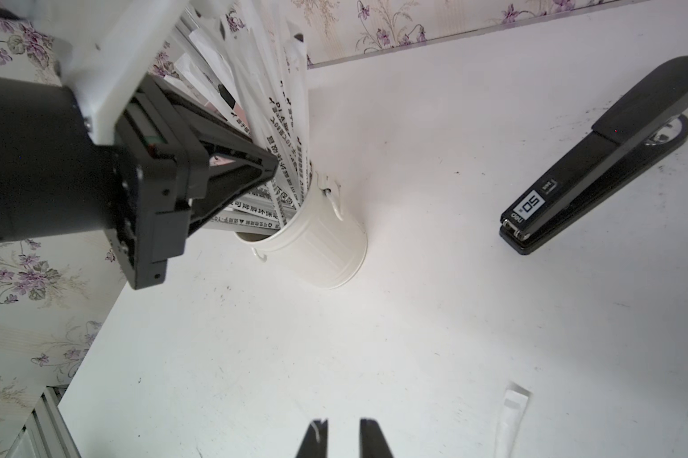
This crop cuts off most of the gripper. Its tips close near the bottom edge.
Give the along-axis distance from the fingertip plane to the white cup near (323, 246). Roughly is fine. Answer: Roughly 19 cm
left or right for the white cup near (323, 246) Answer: Left
